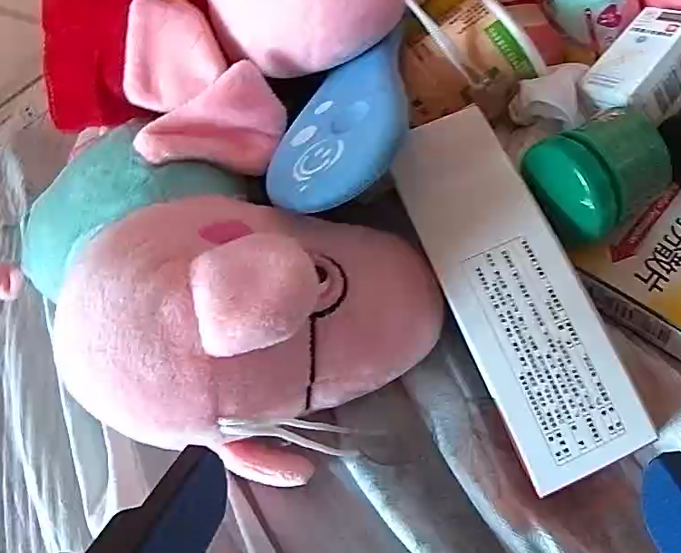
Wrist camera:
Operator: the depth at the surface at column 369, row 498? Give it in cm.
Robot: 16.1 centimetres
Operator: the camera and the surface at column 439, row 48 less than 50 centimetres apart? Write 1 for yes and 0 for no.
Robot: 1
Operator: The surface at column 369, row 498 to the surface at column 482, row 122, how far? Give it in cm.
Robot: 13.4 centimetres
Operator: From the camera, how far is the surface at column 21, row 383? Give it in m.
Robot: 0.246 metres
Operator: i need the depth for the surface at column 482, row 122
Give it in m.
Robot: 0.192 metres
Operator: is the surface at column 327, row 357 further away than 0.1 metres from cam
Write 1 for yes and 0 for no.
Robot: 1
